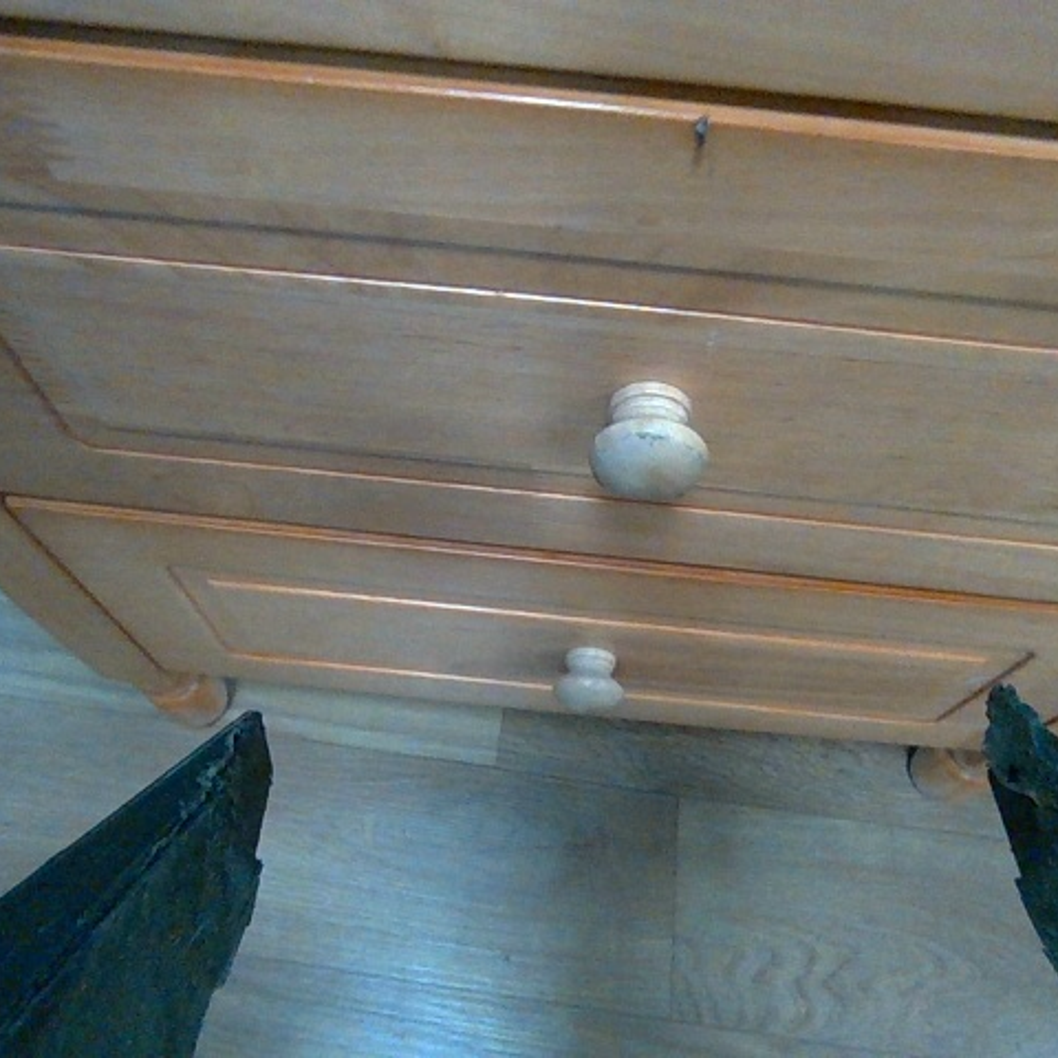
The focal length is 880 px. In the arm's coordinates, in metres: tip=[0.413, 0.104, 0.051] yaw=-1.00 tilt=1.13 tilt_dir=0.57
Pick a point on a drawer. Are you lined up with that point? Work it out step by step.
Drawer: at (389, 616)
Where the gripper would land if lowered vertically: (545, 1042)
Offset right in the picture ≈ -0.062 m
Offset up in the picture ≈ 0.116 m
Picture right, in the arm's axes = (cos(yaw), sin(yaw)) = (cos(-1.00), sin(-1.00)) = (0.540, -0.841)
Picture up, in the arm's axes = (-sin(yaw), cos(yaw)) = (0.841, 0.540)
Move = offset right · picture right + offset up · picture up = -0.062 · (0.540, -0.841) + 0.116 · (0.841, 0.540) = (0.064, 0.115) m
Target = tip + move = (0.413, 0.104) + (0.064, 0.115) = (0.477, 0.219) m
Length of the move = √(0.064² + 0.115²) = 0.132 m
Lined up (within 0.02 m)? 0.132 ≥ 0.02, so no
